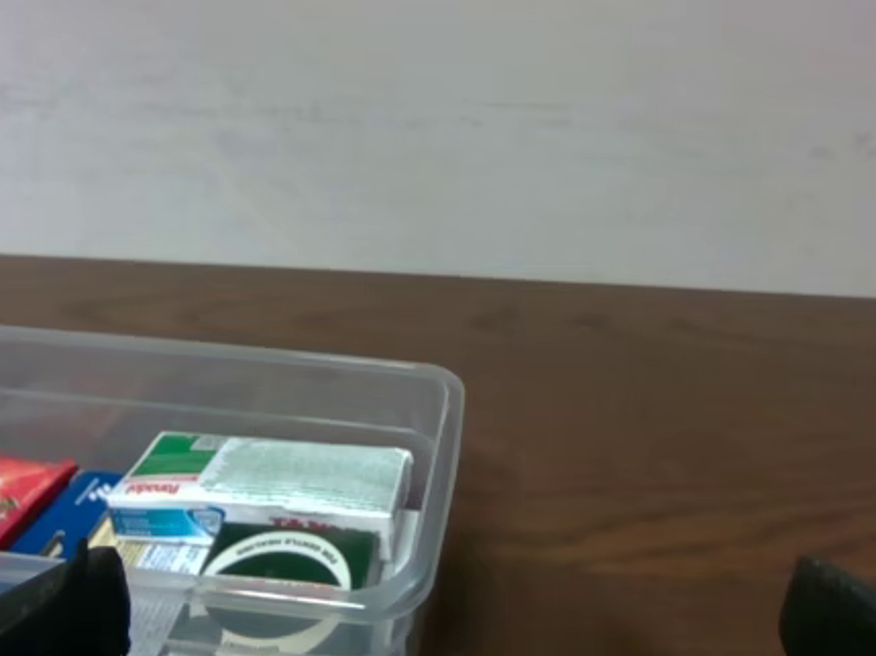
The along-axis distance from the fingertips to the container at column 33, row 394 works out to twenty-one centimetres.
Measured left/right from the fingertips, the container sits twenty centimetres left.
